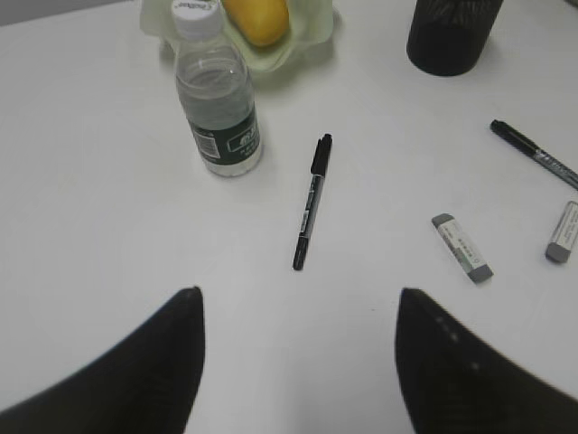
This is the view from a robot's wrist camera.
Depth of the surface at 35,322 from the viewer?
The camera is 364 mm from the surface at 35,322.

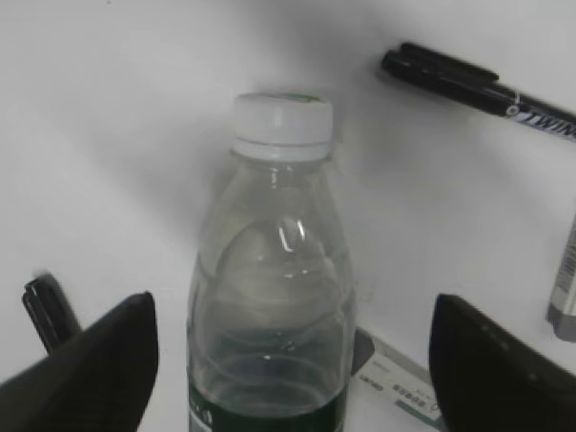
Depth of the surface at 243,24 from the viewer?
The camera is 169 mm from the surface at 243,24.

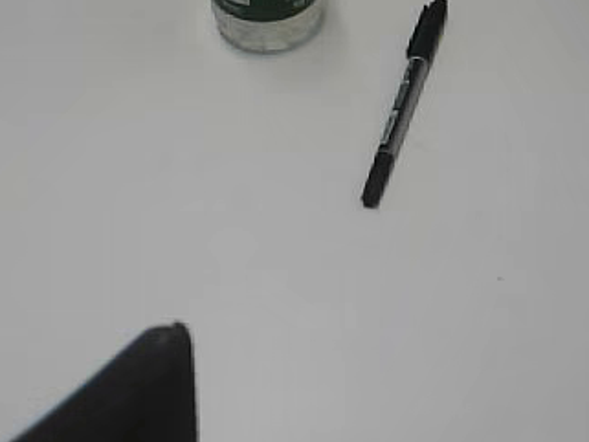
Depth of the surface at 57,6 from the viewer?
The camera is 503 mm from the surface at 57,6.

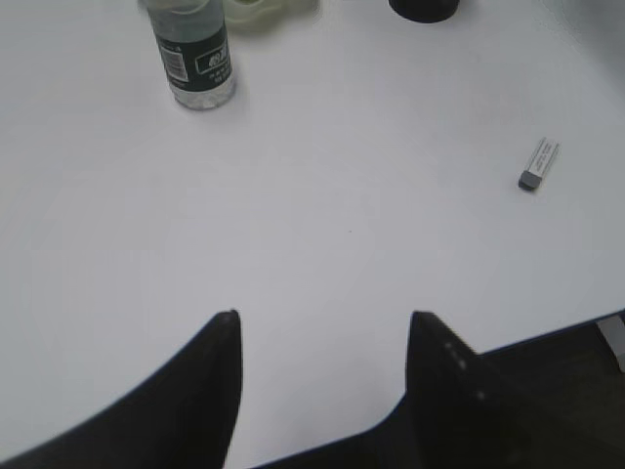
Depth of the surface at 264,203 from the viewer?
The camera is 390 mm from the surface at 264,203.

